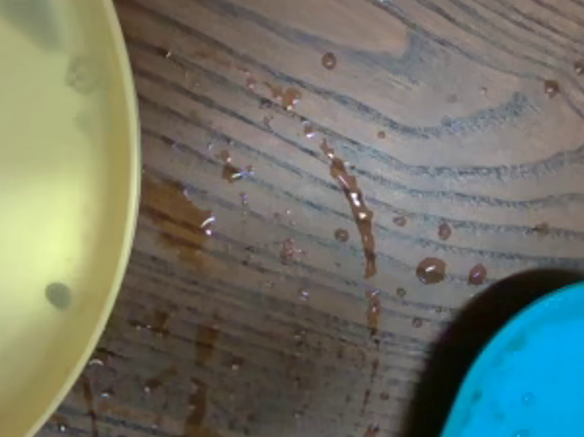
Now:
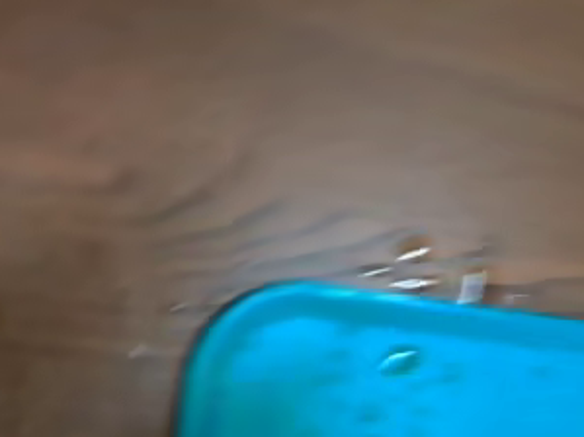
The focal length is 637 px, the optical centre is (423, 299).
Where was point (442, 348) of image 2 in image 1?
out of view
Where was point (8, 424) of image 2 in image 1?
[190, 398]
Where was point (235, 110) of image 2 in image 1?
out of view
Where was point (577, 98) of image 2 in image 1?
out of view
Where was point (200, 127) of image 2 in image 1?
[538, 5]
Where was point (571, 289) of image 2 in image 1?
out of view
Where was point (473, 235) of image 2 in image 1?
out of view
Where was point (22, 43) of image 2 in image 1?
out of view
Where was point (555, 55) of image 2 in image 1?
out of view
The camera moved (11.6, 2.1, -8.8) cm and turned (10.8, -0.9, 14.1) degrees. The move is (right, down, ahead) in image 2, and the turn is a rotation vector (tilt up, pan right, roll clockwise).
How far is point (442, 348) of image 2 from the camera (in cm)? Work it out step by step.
In image 1: out of view, so can't triangulate
Estimated depth: about 30.6 cm
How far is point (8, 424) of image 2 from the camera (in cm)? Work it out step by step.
In image 1: (190, 398)
Lens distortion: small
Corrected for the turn = (190, 398) rotated by (-10.8, 0.9, -14.1) degrees = (236, 581)
Shift in x = 236 - 8 = 228 px
Pixels from centre = 236 - 423 = -187 px
Depth = (focal length * move right - pixels from centre * move ahead) / shift = (637 * 11.6 - (-187) * (-8.8)) / 228 = (7389.2 - 1645.6) / 228 = 5743.6 / 228 = 25.2 cm
